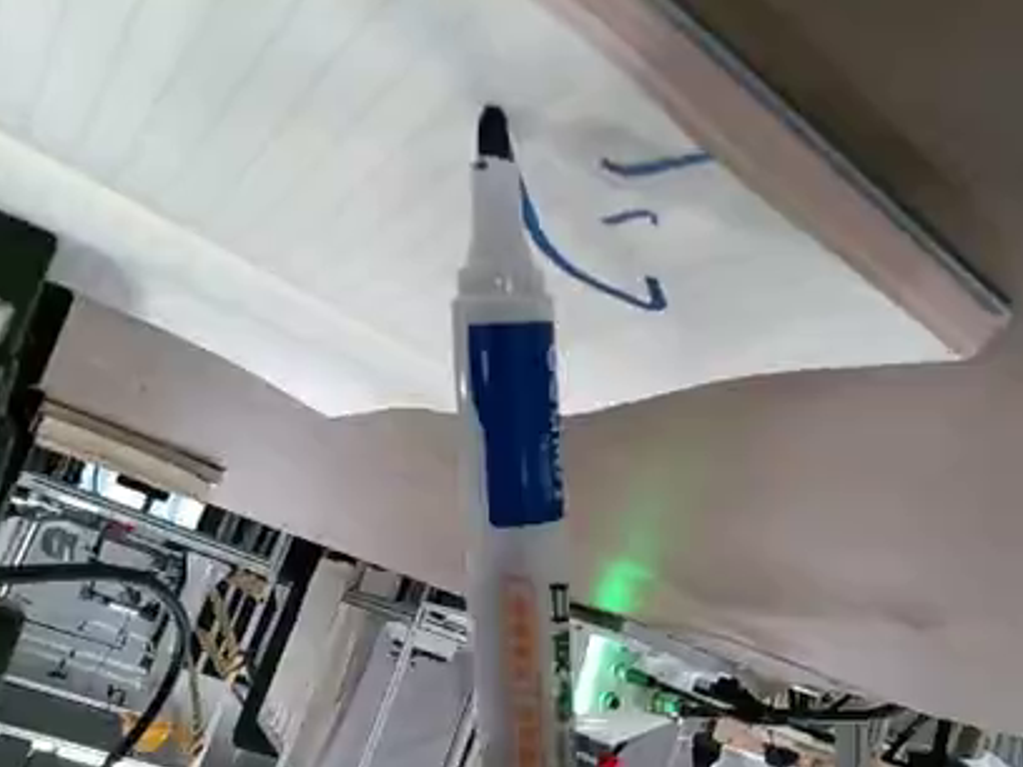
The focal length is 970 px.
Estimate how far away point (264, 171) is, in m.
0.169
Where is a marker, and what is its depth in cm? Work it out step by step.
Pixel: (502, 309)
Edges: (468, 576), (566, 571)
Size in the image = √((566 - 468)² + (576 - 571)²) = 98 px
Actual size ≈ 1.3 cm
Distance = focal length · actual size / size in the image = 970 · 1.3 / 98 = 12.9 cm
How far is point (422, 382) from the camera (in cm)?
27.5
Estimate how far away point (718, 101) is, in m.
0.117
